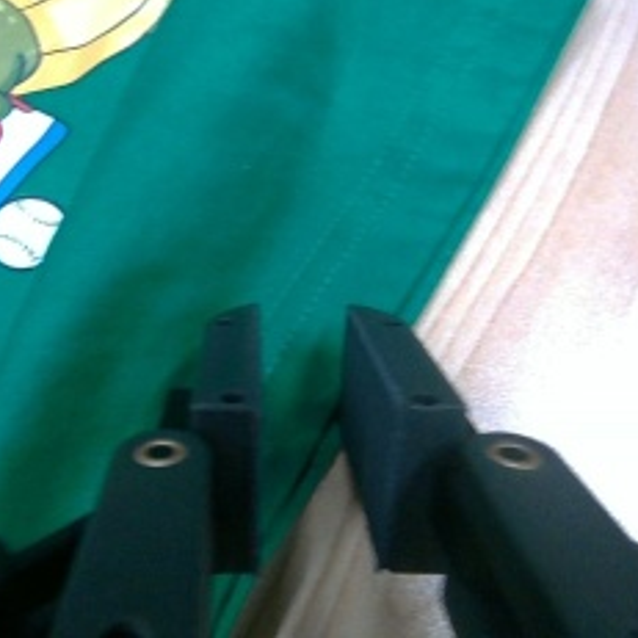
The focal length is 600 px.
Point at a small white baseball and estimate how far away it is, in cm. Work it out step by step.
Location: (23, 227)
Edges: (4, 265), (36, 200)
Span in the image = √((36 - 4)² + (265 - 200)²) = 72 px
Real span ≈ 1.6 cm
Distance = focal length × real span / span in the image = 600 × 1.6 / 72 = 13.3 cm
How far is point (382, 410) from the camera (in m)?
0.07
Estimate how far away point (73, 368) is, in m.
0.10
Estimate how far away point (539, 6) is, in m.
0.14
